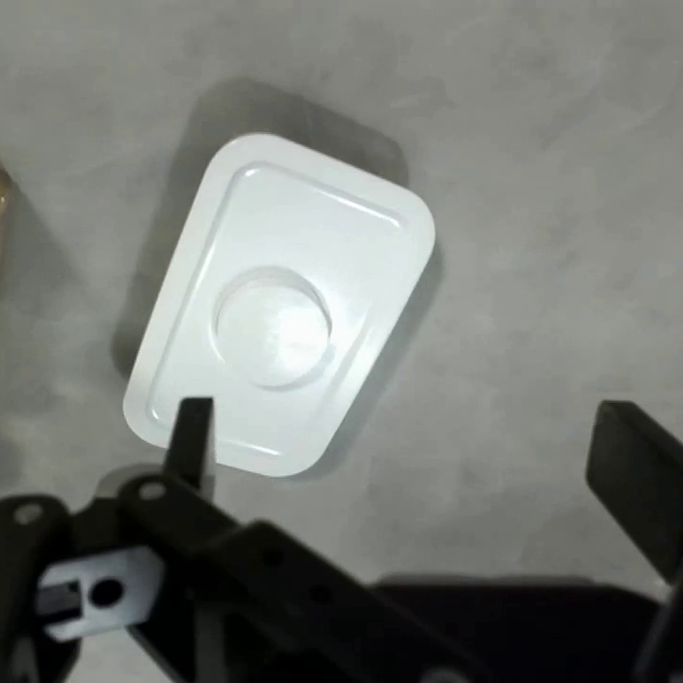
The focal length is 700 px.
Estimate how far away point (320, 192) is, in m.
0.30
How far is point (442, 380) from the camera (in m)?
0.38
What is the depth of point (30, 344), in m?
0.35
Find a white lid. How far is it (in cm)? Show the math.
Location: (304, 245)
Opposite edges: (167, 271), (378, 355)
Span in the image = sqrt((378 - 167)**2 + (355 - 271)**2) = 227 px
Real span ~ 10.9 cm
Distance from the camera = focal length * real span / span in the image = 700 * 10.9 / 227 = 33.6 cm
